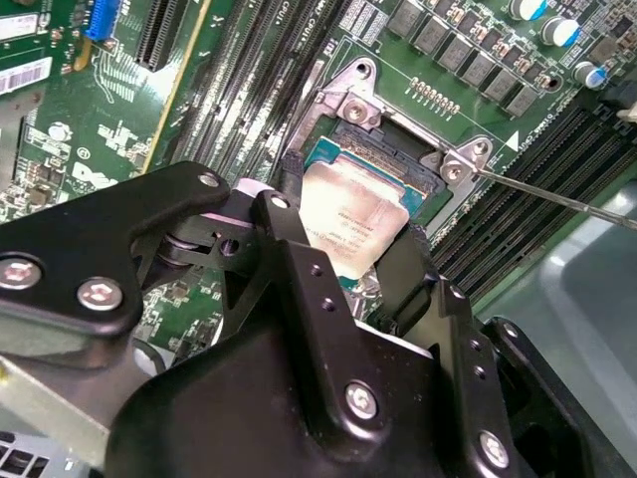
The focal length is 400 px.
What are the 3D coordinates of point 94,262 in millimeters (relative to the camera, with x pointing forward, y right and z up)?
(65, -37, -4)

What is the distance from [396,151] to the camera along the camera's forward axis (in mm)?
155

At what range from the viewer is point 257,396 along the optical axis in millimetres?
61

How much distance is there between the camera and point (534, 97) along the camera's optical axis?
0.453 ft

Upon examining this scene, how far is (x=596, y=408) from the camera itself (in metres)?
0.137

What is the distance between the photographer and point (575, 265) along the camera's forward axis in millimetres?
172

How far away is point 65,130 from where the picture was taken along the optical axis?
15.9 cm

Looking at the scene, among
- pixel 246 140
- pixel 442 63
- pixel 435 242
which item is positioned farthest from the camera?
pixel 435 242

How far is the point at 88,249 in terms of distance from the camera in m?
0.067

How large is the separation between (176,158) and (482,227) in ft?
0.441

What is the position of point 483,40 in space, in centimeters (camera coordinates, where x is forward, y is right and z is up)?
(13.4, 5.7, 6.7)

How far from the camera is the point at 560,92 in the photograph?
143 millimetres

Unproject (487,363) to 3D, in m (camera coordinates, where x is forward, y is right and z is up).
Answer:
(0.088, 0.038, -0.028)

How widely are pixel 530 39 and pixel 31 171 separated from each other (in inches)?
8.06

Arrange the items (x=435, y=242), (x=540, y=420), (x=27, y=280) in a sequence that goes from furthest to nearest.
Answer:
(x=435, y=242) > (x=540, y=420) > (x=27, y=280)

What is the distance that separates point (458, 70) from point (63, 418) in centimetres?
14.3

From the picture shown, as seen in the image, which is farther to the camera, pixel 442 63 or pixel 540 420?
pixel 442 63

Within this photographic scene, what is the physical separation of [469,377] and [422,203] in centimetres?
8.5

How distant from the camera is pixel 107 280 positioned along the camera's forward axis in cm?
6.4

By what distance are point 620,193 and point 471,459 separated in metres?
0.155

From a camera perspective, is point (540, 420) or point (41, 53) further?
point (41, 53)

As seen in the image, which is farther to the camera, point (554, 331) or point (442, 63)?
point (554, 331)

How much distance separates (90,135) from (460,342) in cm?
15.8
